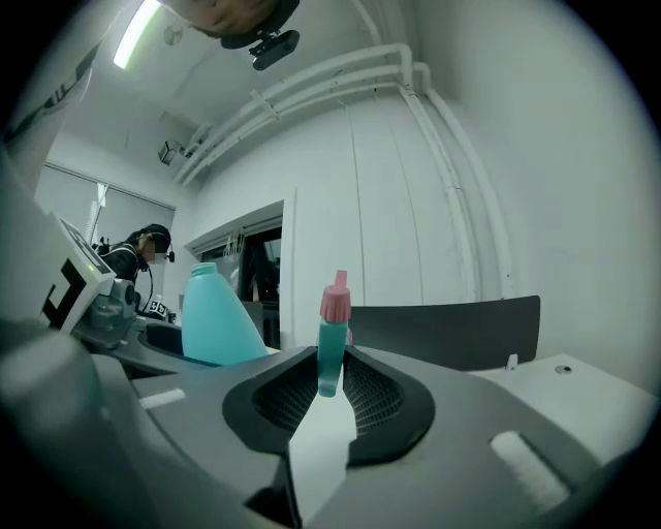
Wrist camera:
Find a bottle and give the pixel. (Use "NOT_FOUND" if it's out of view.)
(218, 315)
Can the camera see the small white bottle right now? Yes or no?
no
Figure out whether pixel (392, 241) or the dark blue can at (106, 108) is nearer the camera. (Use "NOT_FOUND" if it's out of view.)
NOT_FOUND
